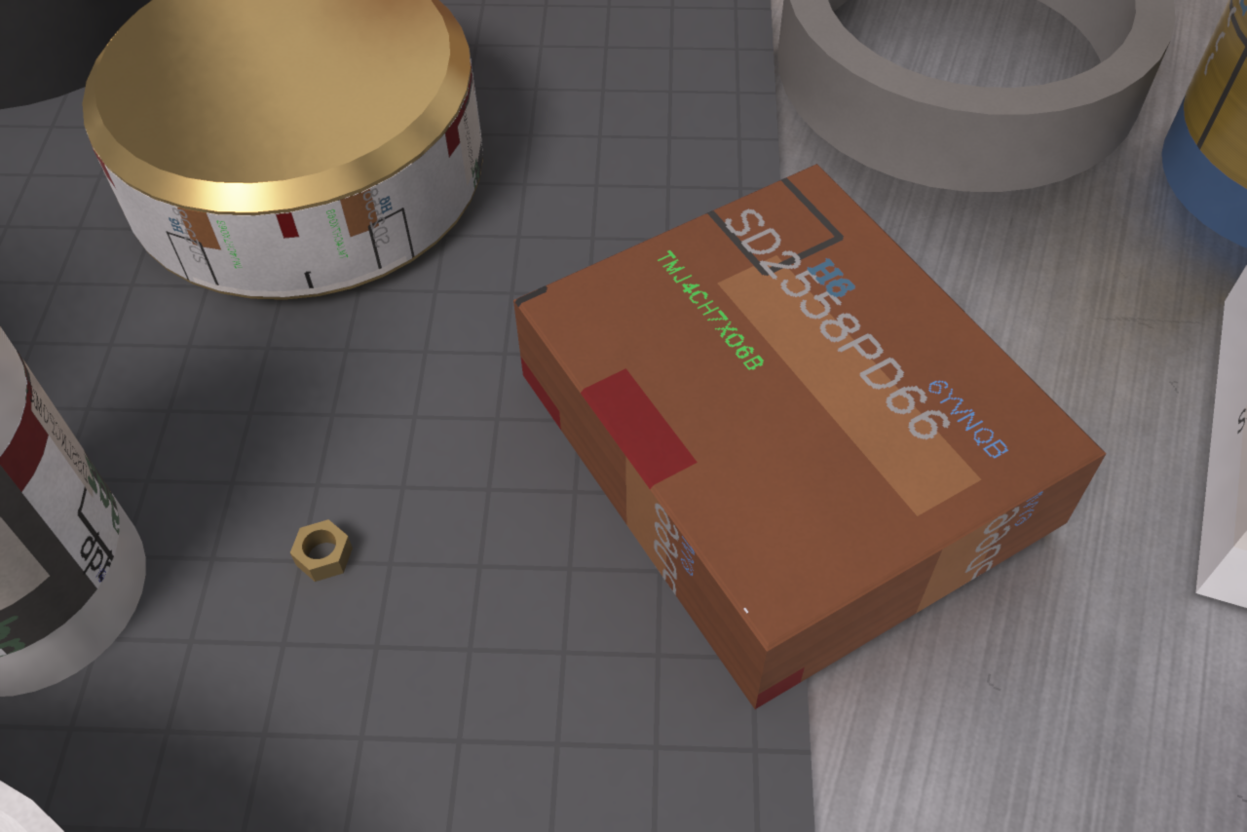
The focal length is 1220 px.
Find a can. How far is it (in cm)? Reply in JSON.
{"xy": [286, 138], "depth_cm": 25.3}
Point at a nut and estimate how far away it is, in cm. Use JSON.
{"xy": [316, 538], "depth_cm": 23.5}
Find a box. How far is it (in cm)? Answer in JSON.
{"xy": [798, 425], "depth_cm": 22.1}
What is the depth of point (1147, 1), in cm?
29.8
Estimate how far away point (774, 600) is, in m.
0.20
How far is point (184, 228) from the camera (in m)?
0.25
